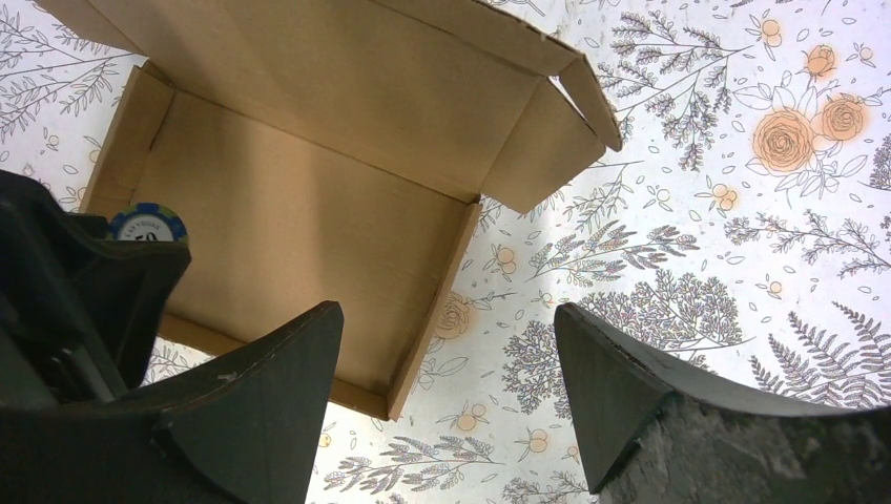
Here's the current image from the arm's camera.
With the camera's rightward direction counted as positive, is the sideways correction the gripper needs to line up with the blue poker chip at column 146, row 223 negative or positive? Negative
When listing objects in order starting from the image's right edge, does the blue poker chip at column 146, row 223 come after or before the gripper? After
